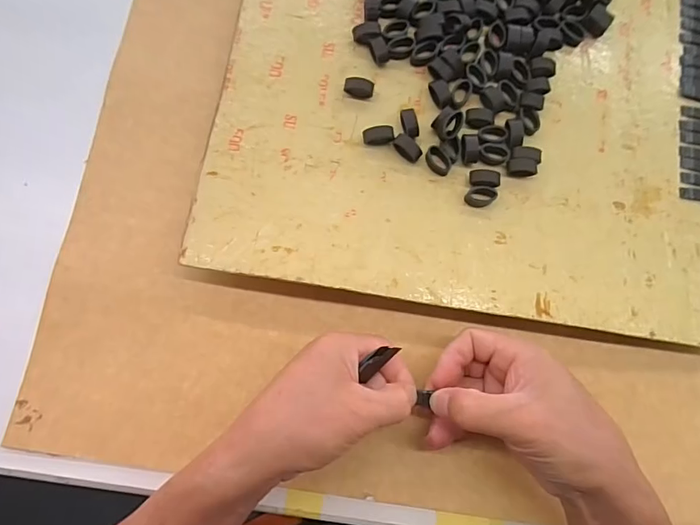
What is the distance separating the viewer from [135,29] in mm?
350

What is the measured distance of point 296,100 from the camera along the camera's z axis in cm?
33.5

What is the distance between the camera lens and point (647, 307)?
316 millimetres

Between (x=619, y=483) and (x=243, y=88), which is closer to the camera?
(x=619, y=483)

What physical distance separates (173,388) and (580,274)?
29.8 centimetres

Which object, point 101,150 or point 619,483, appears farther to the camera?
point 101,150

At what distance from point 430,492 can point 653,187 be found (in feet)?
0.92

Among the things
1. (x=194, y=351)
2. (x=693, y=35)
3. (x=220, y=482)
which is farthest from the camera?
(x=693, y=35)

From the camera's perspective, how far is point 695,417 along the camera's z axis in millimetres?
321

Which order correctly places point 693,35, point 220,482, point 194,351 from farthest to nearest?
point 693,35 > point 194,351 > point 220,482

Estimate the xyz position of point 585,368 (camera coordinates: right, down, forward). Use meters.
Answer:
(0.173, 0.078, 0.328)

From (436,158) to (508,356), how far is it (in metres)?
0.15

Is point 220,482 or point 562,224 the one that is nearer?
point 220,482

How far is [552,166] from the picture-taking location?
0.34 m

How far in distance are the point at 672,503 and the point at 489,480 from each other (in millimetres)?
126

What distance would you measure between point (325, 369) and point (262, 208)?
12.5 centimetres

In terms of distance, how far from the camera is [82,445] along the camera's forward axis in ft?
0.99

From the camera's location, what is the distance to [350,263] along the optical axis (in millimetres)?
307

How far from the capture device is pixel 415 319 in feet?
1.08

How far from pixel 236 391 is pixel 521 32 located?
33.9cm

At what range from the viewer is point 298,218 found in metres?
0.31

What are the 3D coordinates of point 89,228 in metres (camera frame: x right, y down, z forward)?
(-0.190, -0.025, 0.325)

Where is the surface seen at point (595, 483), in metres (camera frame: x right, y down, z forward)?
(0.129, 0.117, 0.235)
